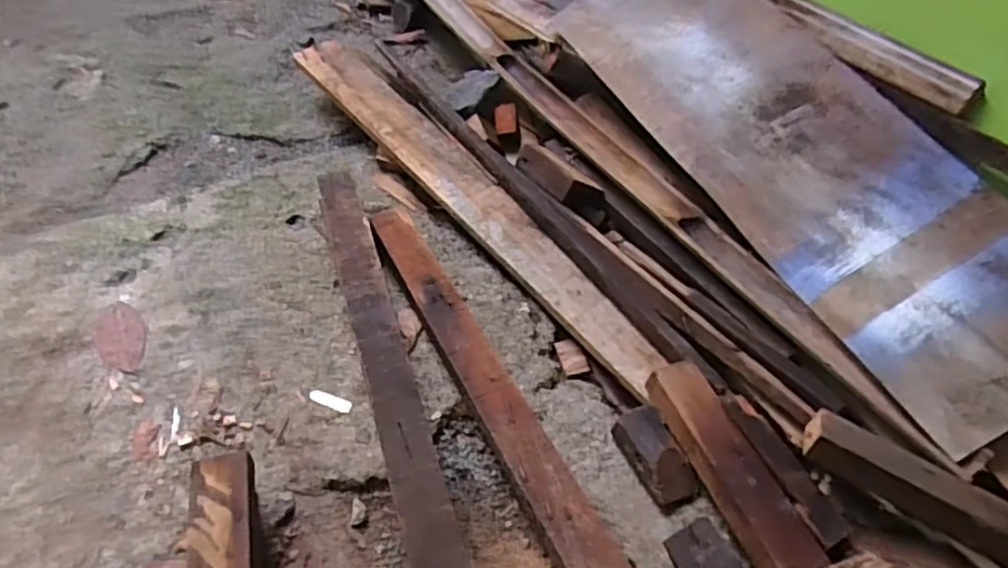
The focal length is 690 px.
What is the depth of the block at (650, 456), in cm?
85.6
